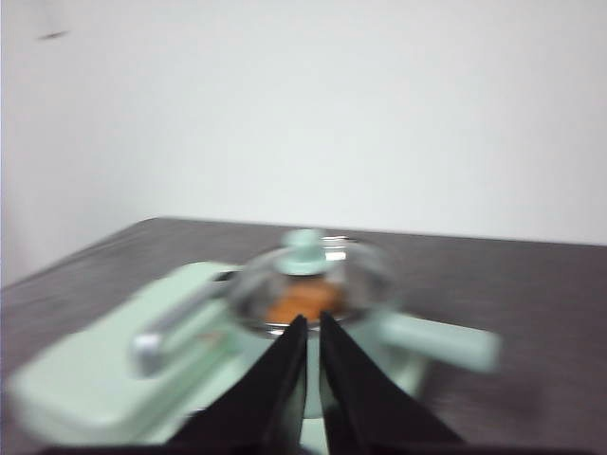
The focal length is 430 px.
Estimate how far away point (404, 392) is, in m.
0.081
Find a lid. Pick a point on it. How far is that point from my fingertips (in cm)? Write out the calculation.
Where the fingertips would meet: pixel (314, 328), depth ~ 12.3 cm
Lid: pixel (272, 286), depth ~ 43.7 cm
Ahead = object depth - fingertip depth = 43.7 - 12.3 = 31.4 cm
Right of the fingertips ~ -4.0 cm
Down from the fingertips ~ 3.3 cm
Distance = sqrt(ahead**2 + right**2 + down**2) = sqrt(31.4**2 + (-4.0)**2 + 3.3**2) = 31.8 cm
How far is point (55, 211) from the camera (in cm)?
128.0
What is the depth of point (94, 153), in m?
1.088
